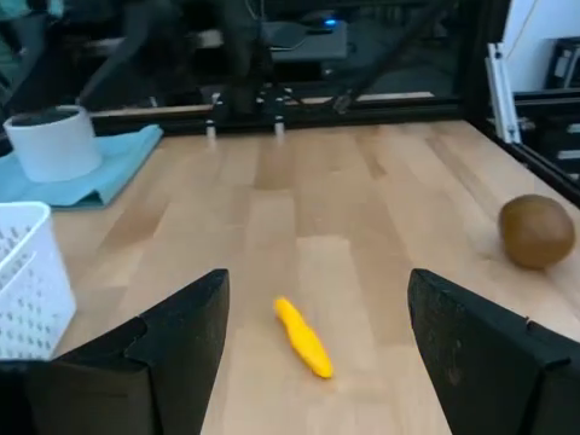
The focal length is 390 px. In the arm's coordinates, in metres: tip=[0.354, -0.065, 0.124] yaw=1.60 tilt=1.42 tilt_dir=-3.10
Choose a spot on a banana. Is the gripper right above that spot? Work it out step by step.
Banana: at (302, 336)
Going straight down, the gripper lands: below the image
Gap right in the image ≈ -0.005 m
Gap up in the image ≈ 0.098 m
Image right, in the arm's axes = (cos(yaw), sin(yaw)) = (cos(1.60), sin(1.60)) = (-0.029, 1.000)
Image up, in the arm's axes = (-sin(yaw), cos(yaw)) = (-1.000, -0.029)
Move = gap right × image right + gap up × image up = -0.005 × (-0.029, 1.000) + 0.098 × (-1.000, -0.029) = (-0.098, -0.008) m
Goal = tip + move = (0.354, -0.065) + (-0.098, -0.008) = (0.256, -0.073) m
Distance to move = √((-0.098)² + (-0.008)²) = 0.098 m
Lined up (within 0.02 m)? 0.098 ≥ 0.02, so no
